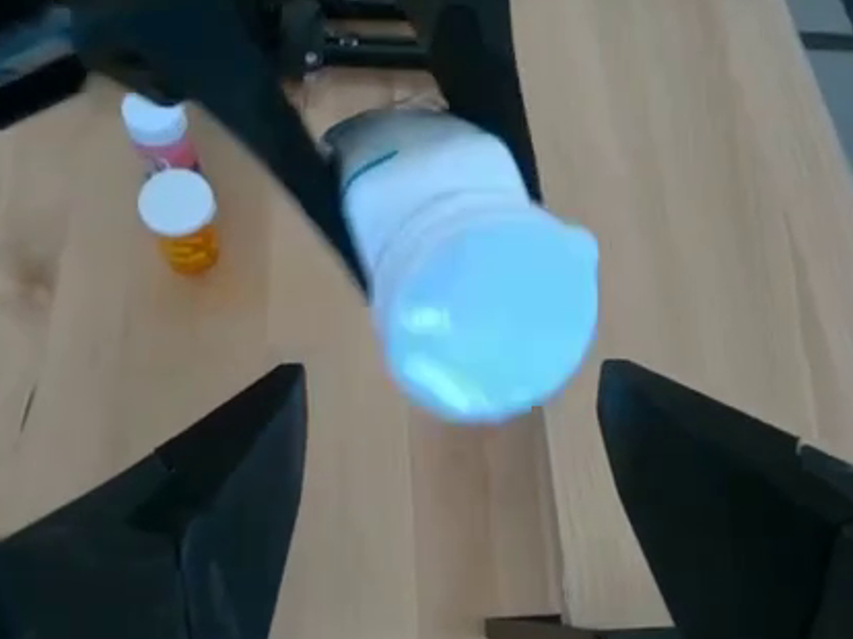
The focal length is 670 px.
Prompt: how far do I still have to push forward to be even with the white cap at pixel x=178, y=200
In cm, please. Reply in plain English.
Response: Looking down the gripper's axis, the fingertips are behind the white cap at pixel x=178, y=200 by 30.5 centimetres.

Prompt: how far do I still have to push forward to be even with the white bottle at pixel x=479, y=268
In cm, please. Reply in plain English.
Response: Looking down the gripper's axis, the fingertips are behind the white bottle at pixel x=479, y=268 by 1.2 centimetres.

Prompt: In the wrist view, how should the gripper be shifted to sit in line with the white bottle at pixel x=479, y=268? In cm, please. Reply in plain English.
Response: The in-plane displacement between the gripper axis and the white bottle at pixel x=479, y=268 amounts to 0.3 centimetres right and 1.7 centimetres up.

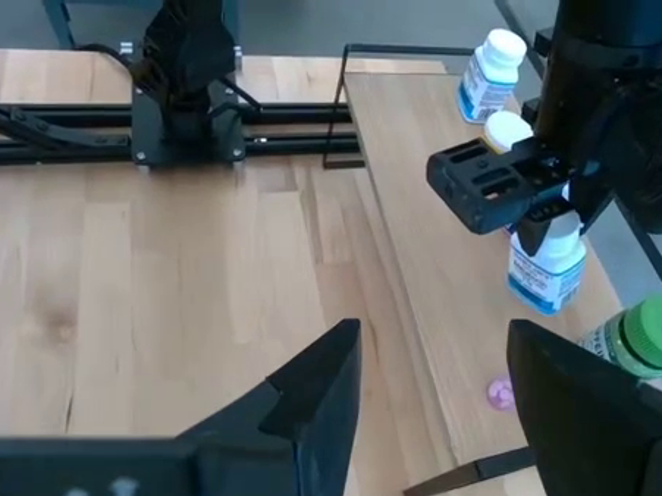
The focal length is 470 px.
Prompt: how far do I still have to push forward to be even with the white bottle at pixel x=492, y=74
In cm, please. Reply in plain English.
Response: Looking down the gripper's axis, the fingertips are behind the white bottle at pixel x=492, y=74 by 40.5 centimetres.

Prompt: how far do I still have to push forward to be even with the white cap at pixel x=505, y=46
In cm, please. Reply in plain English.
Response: Looking down the gripper's axis, the fingertips are behind the white cap at pixel x=505, y=46 by 40.1 centimetres.

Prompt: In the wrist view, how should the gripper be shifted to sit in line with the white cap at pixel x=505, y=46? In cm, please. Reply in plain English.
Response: The in-plane displacement between the gripper axis and the white cap at pixel x=505, y=46 amounts to 10.4 centimetres right and 9.0 centimetres up.

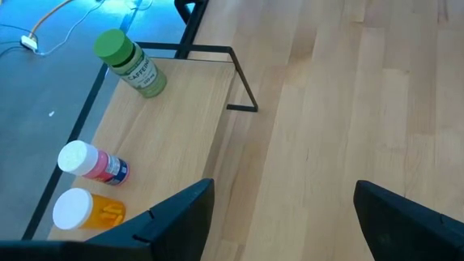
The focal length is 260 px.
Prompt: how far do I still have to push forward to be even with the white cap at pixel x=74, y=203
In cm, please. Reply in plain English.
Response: Looking down the gripper's axis, the fingertips are behind the white cap at pixel x=74, y=203 by 15.4 centimetres.

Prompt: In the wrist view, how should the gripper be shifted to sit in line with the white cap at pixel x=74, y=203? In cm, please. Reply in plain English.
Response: The in-plane displacement between the gripper axis and the white cap at pixel x=74, y=203 amounts to 21.9 centimetres left and 10.1 centimetres down.

